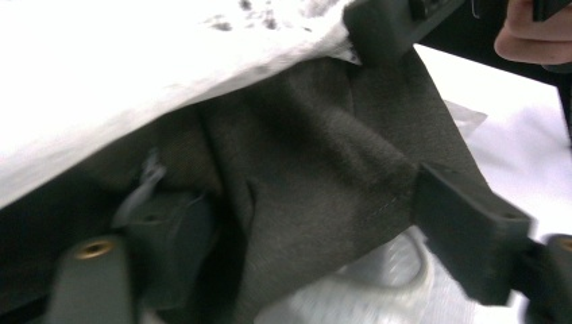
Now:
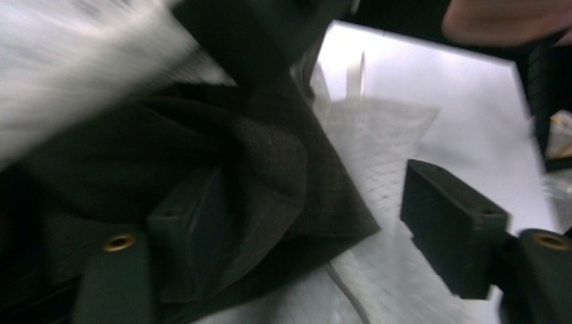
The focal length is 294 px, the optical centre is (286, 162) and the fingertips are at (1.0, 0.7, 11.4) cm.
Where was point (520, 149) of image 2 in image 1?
[556, 160]
